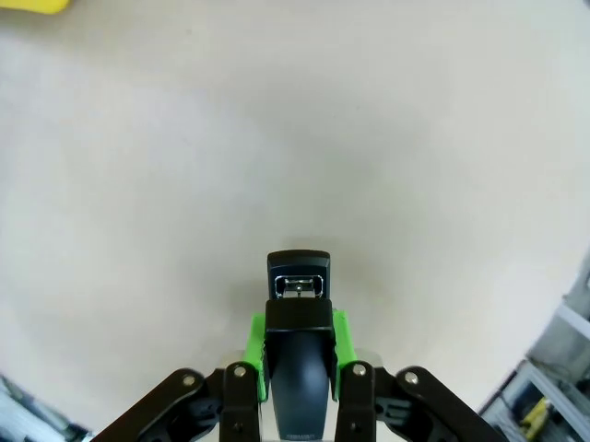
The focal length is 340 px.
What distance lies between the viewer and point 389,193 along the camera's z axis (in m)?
0.20

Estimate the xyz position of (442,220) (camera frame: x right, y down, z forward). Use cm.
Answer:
(9.8, -0.7, 19.7)

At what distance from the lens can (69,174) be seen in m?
0.21

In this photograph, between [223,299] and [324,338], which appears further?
[223,299]

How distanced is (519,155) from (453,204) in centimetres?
5.9

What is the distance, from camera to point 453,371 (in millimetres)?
232

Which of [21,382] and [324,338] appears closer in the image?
[324,338]

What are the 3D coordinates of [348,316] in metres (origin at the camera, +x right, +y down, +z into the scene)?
(0.042, 0.058, 0.223)

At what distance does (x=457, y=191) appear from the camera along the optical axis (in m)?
0.19

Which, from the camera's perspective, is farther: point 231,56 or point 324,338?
point 231,56

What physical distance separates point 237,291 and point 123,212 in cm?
9.7

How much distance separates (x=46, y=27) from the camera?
0.17 metres

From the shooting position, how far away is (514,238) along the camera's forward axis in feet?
0.64

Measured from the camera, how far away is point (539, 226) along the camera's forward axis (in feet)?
0.62

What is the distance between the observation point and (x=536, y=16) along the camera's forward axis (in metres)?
0.14

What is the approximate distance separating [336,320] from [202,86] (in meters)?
0.15

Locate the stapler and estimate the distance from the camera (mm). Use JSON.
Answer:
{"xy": [297, 277], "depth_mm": 144}

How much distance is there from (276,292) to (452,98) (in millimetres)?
150
